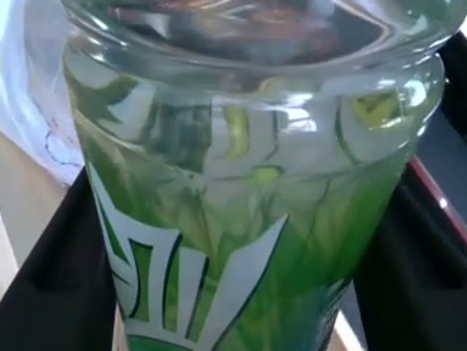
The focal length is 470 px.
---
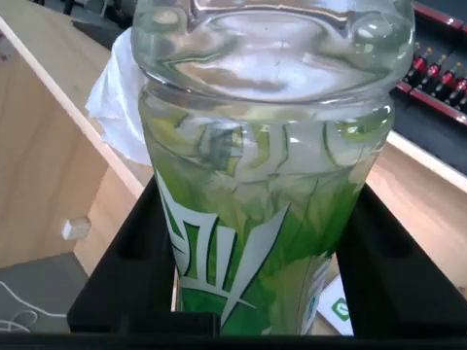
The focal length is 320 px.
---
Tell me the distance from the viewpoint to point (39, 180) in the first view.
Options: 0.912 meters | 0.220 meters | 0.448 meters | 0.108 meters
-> 0.448 meters
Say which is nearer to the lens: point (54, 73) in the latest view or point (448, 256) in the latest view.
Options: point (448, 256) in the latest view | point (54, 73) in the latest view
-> point (54, 73) in the latest view
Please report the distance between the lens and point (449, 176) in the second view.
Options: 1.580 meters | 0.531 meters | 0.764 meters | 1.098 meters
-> 0.531 meters
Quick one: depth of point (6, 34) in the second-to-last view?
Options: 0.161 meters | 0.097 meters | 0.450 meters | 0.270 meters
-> 0.450 meters
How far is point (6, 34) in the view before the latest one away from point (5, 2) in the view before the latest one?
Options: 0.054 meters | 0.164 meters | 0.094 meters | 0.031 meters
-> 0.031 meters
